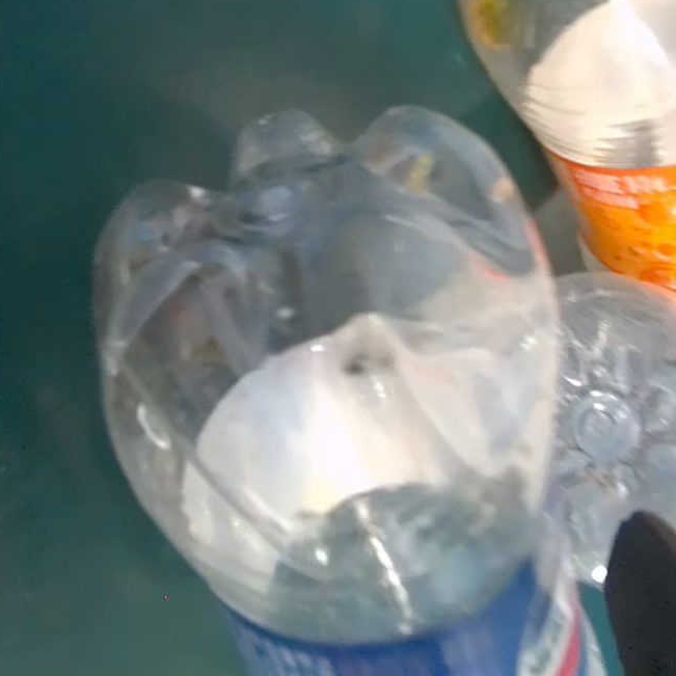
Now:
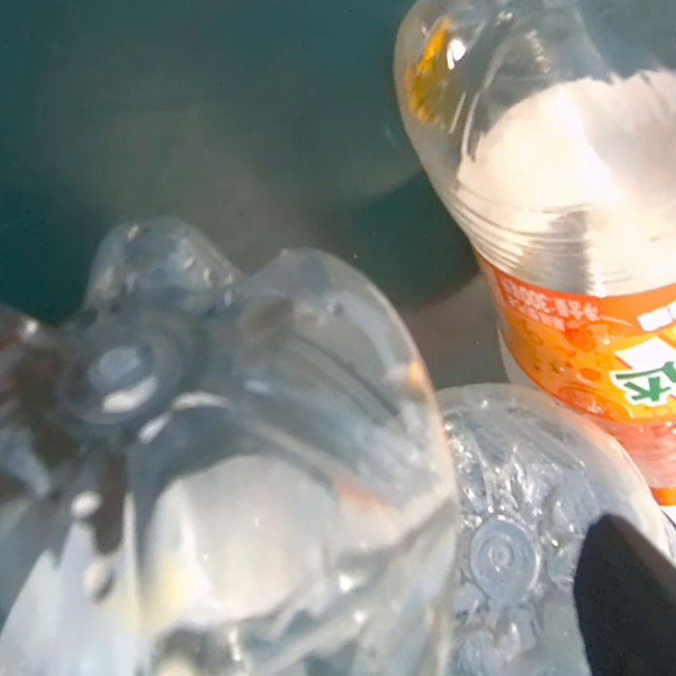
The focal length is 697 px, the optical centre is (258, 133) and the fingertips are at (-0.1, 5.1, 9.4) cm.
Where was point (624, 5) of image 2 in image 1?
out of view
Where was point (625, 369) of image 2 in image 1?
out of view
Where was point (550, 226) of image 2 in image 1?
[612, 107]
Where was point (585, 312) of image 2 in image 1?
[654, 185]
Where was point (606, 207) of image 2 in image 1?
[660, 81]
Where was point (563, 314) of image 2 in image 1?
[634, 191]
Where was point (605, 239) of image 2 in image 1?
[663, 113]
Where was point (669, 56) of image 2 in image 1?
out of view
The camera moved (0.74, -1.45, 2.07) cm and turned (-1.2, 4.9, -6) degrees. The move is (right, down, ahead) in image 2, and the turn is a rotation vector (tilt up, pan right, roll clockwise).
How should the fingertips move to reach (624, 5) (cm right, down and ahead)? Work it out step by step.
Match in image 1: out of view, so can't triangulate
Depth by eye ≈ 9.8 cm
Right of the camera = (x − centre x) × depth / focal length = (624 − 258) × 9.8 / 697 = 5.1 cm
Down from the camera = (y − centre y) × depth / focal length = (5 − 133) × 9.8 / 697 = -1.8 cm
Offset = (right, down, depth) − fingertips = (5.1, -1.8, 9.8) − (-0.1, 5.1, 9.4) = (5.2, -6.9, 0.4) cm
Is that point where the fingertips would close? no
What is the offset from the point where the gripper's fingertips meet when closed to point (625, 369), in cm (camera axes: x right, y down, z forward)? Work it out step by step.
Match in image 1: out of view, so can't triangulate
Depth by eye ≈ 12.1 cm
Right of the camera ≈ 6.4 cm
Down from the camera ≈ 3.8 cm
Offset = (right, down, depth) − fingertips = (6.4, 3.8, 12.1) − (-0.1, 5.1, 9.4) = (6.5, -1.3, 2.7) cm
Is that point where the fingertips would close? no
